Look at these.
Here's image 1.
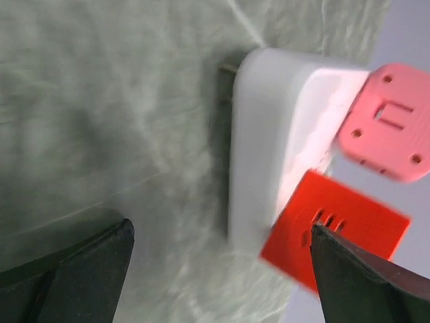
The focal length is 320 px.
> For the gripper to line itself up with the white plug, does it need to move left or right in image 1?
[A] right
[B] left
A
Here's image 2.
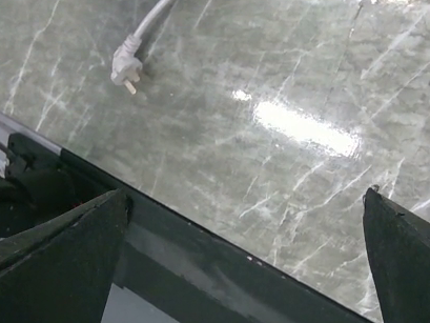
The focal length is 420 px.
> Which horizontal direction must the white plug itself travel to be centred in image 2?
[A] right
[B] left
A
